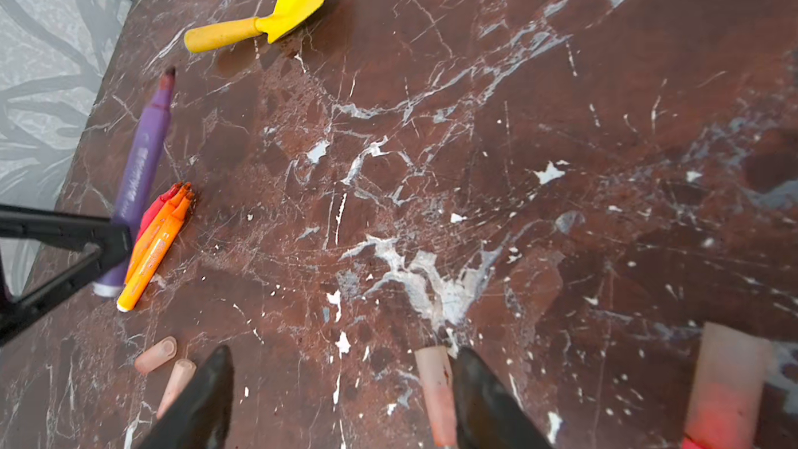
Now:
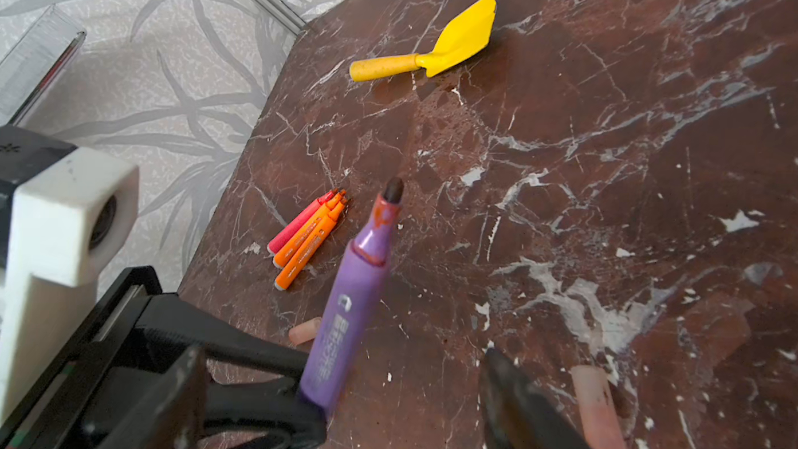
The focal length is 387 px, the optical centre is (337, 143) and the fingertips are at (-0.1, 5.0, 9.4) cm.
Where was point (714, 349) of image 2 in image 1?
[534, 306]
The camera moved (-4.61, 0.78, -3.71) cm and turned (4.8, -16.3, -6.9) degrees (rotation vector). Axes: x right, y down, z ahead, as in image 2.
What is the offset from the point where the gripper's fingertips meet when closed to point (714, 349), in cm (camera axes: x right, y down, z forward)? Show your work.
In image 1: (534, 306)
Lens distortion: small
Corrected for the turn = (534, 306) rotated by (-4.8, 16.3, 6.9) degrees = (685, 425)
Parallax in y = 425 - 349 = 76 px
Pixels from centre = 425 - 143 = 282 px
Depth = (focal length * move down - pixels from centre * move ahead) / parallax = (387 * 0.78 - 282 * (-3.71)) / 76 = (301.86 - (-1046.22)) / 76 = 1348.08 / 76 = 17.7 cm
Right of the camera: about 17.3 cm
Down from the camera: about 8.8 cm
From the fingertips = (right, down, depth) - fingertips = (17.3, 8.8, 17.7) - (-0.1, 5.0, 9.4) = (17.4, 3.8, 8.3) cm
Between the fingers? no
